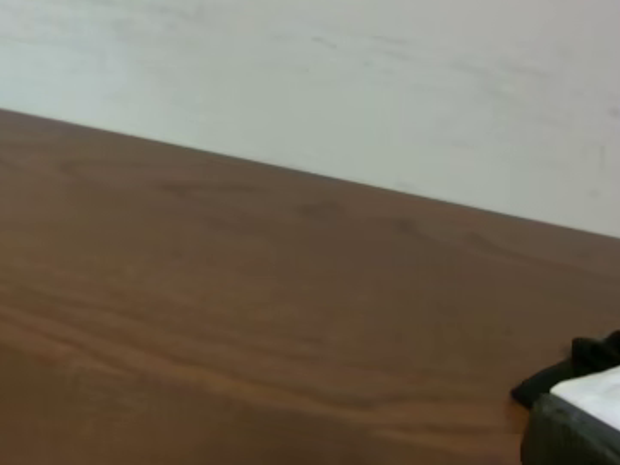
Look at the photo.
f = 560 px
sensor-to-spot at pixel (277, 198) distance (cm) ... 55.0
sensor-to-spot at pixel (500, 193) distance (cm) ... 61.7
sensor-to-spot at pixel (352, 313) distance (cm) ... 41.4
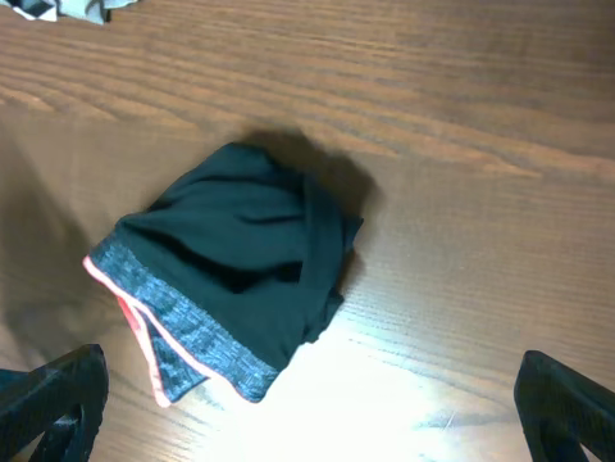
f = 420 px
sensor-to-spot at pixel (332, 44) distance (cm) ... 34.6
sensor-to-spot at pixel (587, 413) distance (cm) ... 6.9
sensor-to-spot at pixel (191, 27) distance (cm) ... 37.7
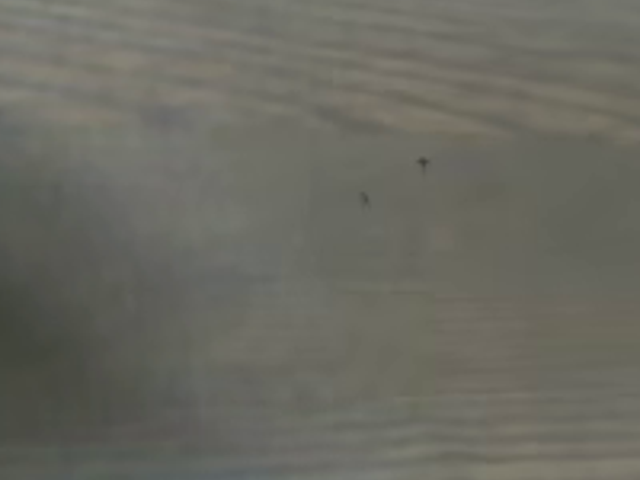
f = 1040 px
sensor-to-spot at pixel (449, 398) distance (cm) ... 43.0
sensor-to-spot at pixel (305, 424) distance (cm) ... 40.6
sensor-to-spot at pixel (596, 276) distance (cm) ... 48.5
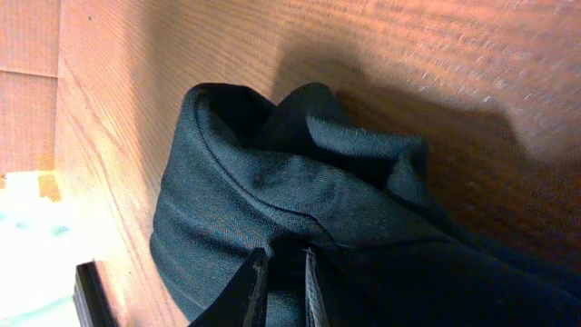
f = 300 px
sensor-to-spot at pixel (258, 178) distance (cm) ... 9.4
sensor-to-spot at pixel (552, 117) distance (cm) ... 6.9
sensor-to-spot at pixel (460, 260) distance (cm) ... 7.0
